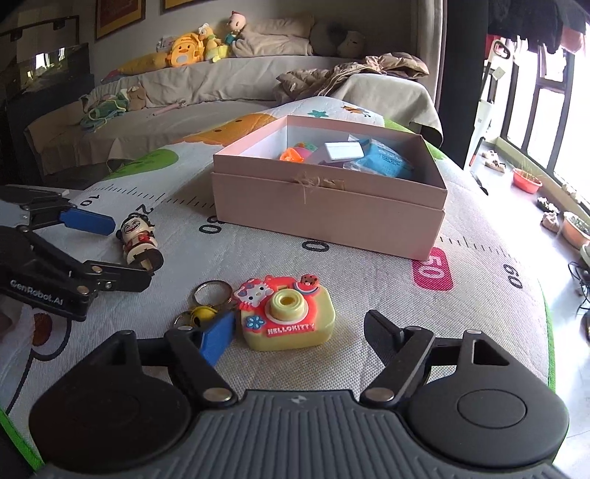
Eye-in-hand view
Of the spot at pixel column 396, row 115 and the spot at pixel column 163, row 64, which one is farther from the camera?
spot at pixel column 163, row 64
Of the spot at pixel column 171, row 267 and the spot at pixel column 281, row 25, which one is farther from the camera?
spot at pixel column 281, row 25
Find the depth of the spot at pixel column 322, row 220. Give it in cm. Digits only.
22.7
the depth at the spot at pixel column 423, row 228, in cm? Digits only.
20.2
